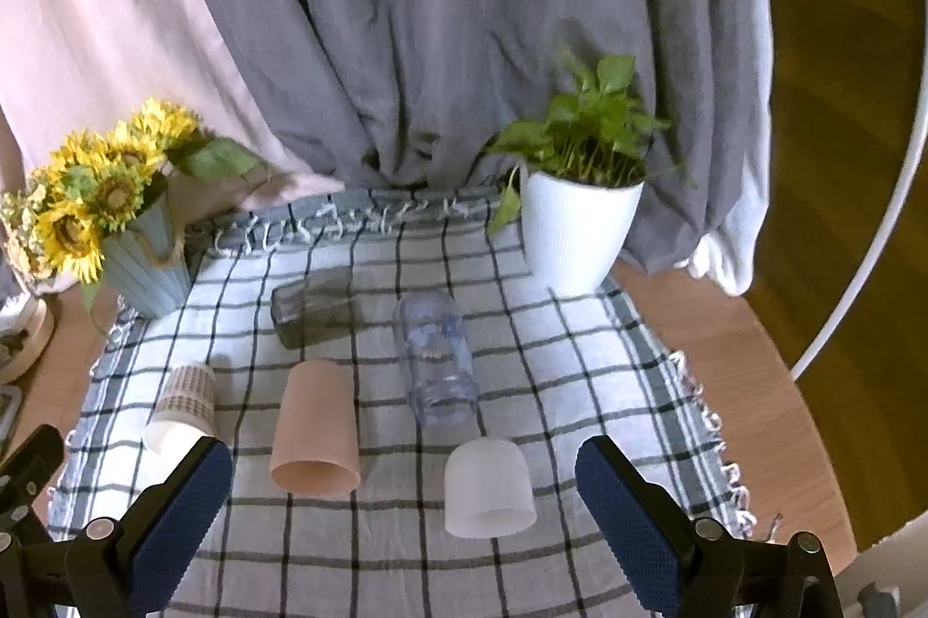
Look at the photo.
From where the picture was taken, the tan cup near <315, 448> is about 11.7 in away.
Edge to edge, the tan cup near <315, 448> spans 2.6 in.
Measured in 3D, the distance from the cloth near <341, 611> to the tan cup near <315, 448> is 5.3 in.
